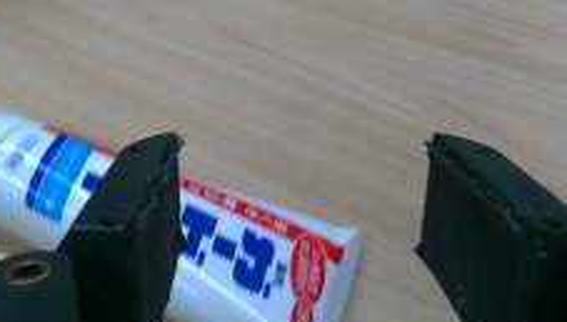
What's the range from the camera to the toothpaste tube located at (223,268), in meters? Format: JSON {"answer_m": 0.175}
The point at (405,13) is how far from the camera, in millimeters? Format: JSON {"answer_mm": 293}
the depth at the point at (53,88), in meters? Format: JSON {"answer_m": 0.250}
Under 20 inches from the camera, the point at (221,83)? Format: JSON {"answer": true}
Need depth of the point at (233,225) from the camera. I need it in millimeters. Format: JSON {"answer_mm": 183}
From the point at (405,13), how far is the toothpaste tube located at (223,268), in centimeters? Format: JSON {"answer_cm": 18.5}
